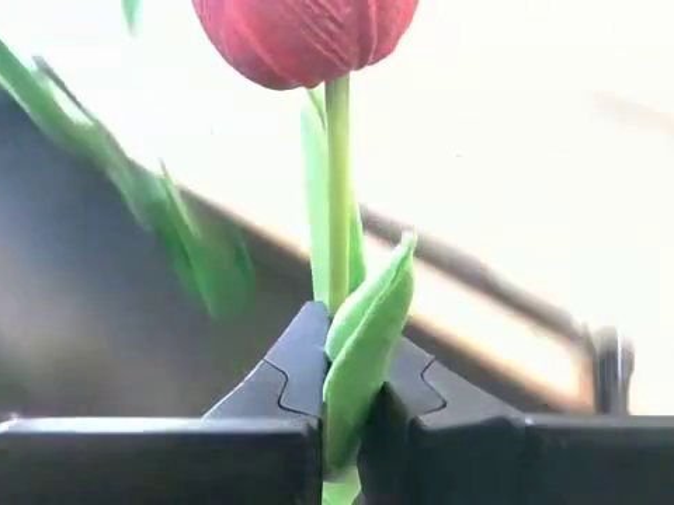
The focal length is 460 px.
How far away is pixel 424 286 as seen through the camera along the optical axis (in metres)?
0.348

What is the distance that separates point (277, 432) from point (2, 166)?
0.593 metres

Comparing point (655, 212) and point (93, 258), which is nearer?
point (655, 212)

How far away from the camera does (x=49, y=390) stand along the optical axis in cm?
35.8

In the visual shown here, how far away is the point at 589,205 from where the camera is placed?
364 millimetres

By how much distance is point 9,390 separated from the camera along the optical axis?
362mm

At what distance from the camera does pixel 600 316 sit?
32.3 centimetres

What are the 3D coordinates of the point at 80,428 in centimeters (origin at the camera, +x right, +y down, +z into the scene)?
(-1.9, 1.3, 3.3)

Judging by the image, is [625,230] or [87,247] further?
[87,247]

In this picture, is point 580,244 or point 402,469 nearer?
point 402,469

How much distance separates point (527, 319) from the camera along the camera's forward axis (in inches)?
12.96

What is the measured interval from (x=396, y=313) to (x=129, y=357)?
35.1 centimetres

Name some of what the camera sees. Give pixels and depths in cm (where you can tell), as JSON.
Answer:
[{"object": "maroon tulip", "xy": [304, 28]}, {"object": "leaf", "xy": [364, 344], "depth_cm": 6.8}]

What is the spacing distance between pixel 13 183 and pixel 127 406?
0.979 ft

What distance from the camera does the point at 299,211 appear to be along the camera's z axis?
0.394 meters

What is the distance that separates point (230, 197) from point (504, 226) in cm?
23.0

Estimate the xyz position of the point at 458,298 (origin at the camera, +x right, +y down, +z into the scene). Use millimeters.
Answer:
(87, 33, 342)

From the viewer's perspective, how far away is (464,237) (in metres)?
0.365
